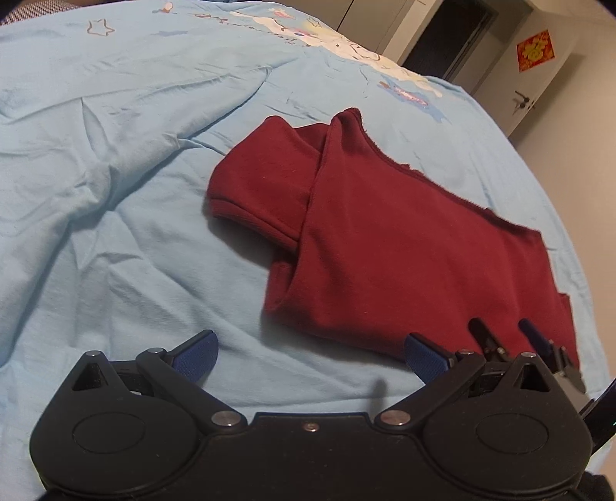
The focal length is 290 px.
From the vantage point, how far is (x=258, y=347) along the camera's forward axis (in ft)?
0.50

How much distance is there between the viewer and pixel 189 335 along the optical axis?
13.9cm

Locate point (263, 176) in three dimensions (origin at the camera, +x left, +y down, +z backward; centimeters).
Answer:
(3.6, -6.5, -20.3)

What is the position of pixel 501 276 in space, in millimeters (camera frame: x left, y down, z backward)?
(-217, 13, -279)

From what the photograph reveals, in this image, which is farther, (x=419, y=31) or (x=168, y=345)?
(x=419, y=31)

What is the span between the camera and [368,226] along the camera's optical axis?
0.748ft

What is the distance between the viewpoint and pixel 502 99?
177.5cm

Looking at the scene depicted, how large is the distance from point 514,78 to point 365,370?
2.78m

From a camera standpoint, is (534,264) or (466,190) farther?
(466,190)

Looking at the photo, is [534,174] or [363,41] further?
[363,41]

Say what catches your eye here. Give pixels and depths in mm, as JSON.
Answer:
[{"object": "dark red sweatshirt", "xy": [385, 239], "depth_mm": 229}, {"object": "light blue duvet", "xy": [135, 251], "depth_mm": 147}, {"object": "cuffed sleeve", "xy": [246, 200], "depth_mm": 179}]

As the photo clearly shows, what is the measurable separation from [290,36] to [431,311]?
0.99m

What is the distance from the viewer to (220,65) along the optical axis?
0.35 m

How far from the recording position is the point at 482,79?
209.8 cm

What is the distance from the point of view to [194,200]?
18.5 centimetres

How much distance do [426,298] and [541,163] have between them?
2.39 meters

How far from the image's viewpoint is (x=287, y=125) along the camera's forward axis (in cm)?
26.0

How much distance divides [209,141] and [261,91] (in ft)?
0.58
